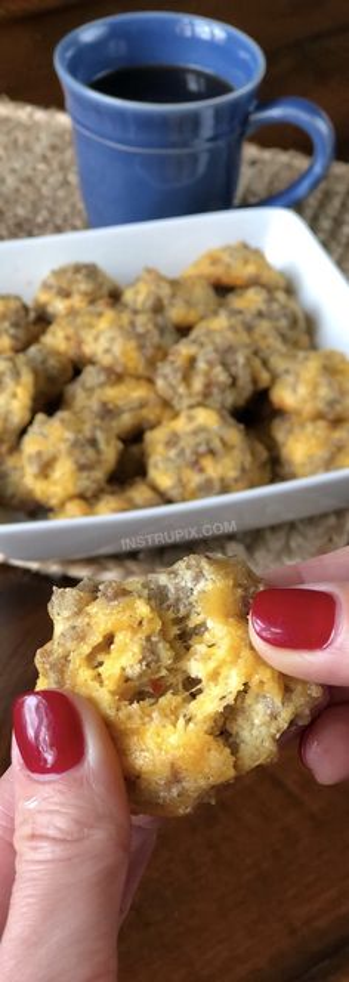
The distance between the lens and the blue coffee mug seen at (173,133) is 69.0cm.
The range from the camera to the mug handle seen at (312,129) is 73.6cm.
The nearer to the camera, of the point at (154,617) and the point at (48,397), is the point at (154,617).
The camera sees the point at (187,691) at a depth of 45.0cm.
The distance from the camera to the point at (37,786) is 43.9cm.
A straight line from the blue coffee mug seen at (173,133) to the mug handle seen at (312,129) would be 8.0cm long.
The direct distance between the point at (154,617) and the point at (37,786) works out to 5.6cm.
